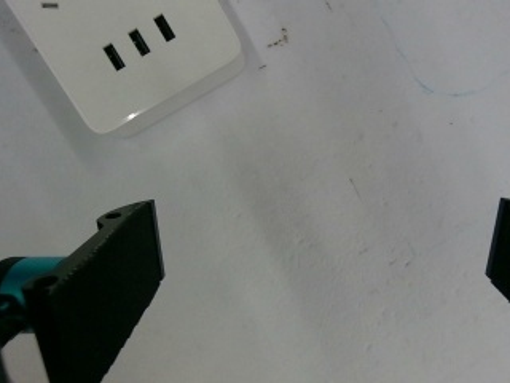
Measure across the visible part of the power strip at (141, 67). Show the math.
Real span ≈ 9.0 cm
Edge pixels: (48, 67), (239, 67)
Span in pixels = 239 - 48 = 191 px
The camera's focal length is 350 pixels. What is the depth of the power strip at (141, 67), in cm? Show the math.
Distance = focal length × real span / span in pixels = 350 × 9.0 / 191 = 16.5 cm
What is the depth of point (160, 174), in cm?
20.0
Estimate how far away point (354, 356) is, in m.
0.221
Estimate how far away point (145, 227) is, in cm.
9.2
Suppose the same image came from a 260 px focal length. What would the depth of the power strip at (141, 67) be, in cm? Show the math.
Distance = focal length × real span / span in pixels = 260 × 9.0 / 191 = 12.3 cm
